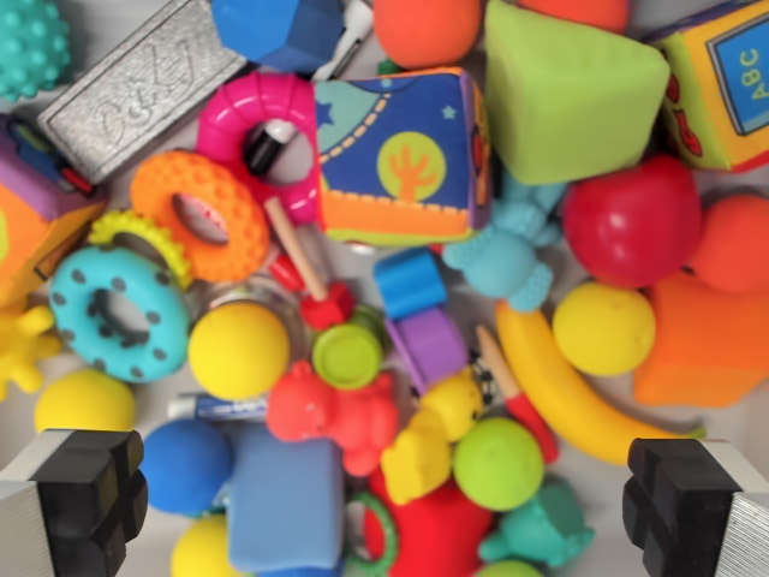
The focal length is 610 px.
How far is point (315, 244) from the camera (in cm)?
42.1
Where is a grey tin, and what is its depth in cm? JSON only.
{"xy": [138, 87], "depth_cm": 36.6}
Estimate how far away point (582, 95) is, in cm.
30.1
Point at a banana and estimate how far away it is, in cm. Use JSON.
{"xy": [565, 391], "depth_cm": 41.0}
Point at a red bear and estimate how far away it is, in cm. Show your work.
Position in the image: (331, 415)
Edges: (281, 379), (394, 436)
Size in the image = sqrt((394 - 281)^2 + (436 - 379)^2) = 127 px
Actual size: about 8.5 cm
Distance = focal length * actual size / size in the image = 610 * 8.5 / 127 = 40.8 cm
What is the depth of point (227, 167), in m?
0.37
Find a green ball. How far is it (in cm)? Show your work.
Position in the image: (498, 463)
Edges: (467, 433), (531, 497)
Size in the image = sqrt((531 - 467)^2 + (497 - 433)^2) = 91 px
Actual size: about 6.0 cm
Distance = focal length * actual size / size in the image = 610 * 6.0 / 91 = 40.2 cm
